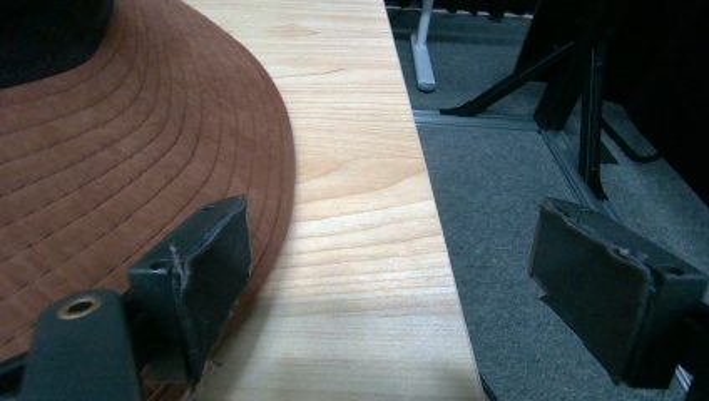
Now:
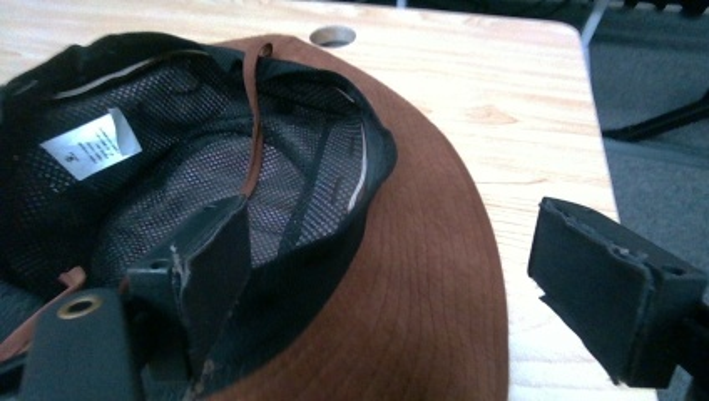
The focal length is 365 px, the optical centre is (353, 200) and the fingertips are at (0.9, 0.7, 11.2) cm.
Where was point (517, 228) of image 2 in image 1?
[313, 105]
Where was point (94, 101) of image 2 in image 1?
out of view
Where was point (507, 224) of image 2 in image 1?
[302, 104]
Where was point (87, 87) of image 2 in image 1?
out of view
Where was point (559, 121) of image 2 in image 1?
[356, 30]
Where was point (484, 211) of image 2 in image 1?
[277, 93]
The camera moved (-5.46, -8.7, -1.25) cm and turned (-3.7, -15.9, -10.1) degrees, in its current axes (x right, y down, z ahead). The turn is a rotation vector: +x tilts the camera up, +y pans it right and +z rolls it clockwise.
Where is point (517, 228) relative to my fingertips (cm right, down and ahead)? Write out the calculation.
In image 1: (313, 105)
Lens distortion: small
Without the rotation = (313, 105) rotated by (3.7, 15.9, 10.1) degrees = (435, 81)
Parallax in y = 81 - 228 = -147 px
Pixels from centre = 81 - 200 = -119 px
Depth = (focal length * move down - pixels from centre * move ahead) / parallax = (365 * (-8.7) - (-119) * (-1.25)) / (-147) = (-3175.5 - 148.75) / (-147) = -3324.25 / (-147) = 22.6 cm
Right of the camera = (x - centre x) * depth / focal length = (517 - 353) * 22.6 / 365 = 10.2 cm
Down from the camera = (y - centre y) * depth / focal length = (228 - 200) * 22.6 / 365 = 1.7 cm
Offset = (right, down, depth) - fingertips = (10.2, 1.7, 22.6) - (0.9, 0.7, 11.2) = (9.3, 1.0, 11.4) cm
Between the fingers? no
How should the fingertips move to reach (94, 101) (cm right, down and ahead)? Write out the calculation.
In image 1: out of view, so can't triangulate
Estimated depth ~ 20.9 cm
Right of the camera ~ -15.0 cm
Down from the camera ~ -5.7 cm
Offset = (right, down, depth) - fingertips = (-15.0, -5.7, 20.9) - (0.9, 0.7, 11.2) = (-15.9, -6.4, 9.7) cm
Between the fingers? no
